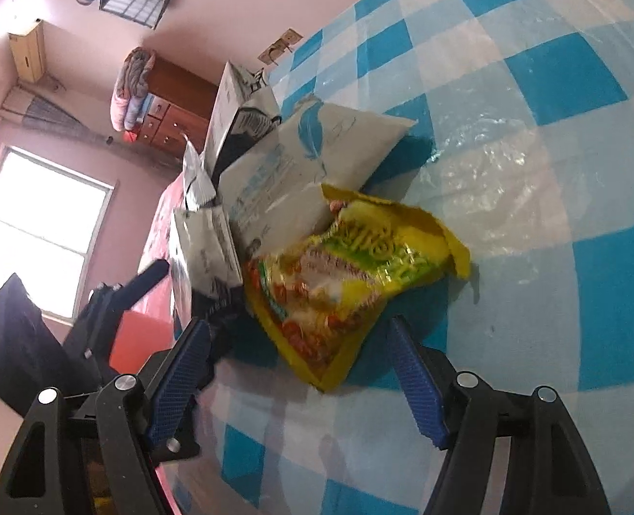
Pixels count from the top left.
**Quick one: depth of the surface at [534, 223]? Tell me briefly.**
The camera is separated from the surface at [534, 223] by 10.1 centimeters.

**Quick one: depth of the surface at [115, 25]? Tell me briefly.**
The camera is separated from the surface at [115, 25] by 114.2 centimeters.

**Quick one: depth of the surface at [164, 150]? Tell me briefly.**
The camera is separated from the surface at [164, 150] by 231.6 centimeters.

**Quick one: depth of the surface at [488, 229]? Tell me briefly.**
The camera is separated from the surface at [488, 229] by 11.7 centimeters.

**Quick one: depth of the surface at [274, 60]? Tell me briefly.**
The camera is separated from the surface at [274, 60] by 150.5 centimeters.

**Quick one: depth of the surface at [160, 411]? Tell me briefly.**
The camera is separated from the surface at [160, 411] by 6.2 centimeters.

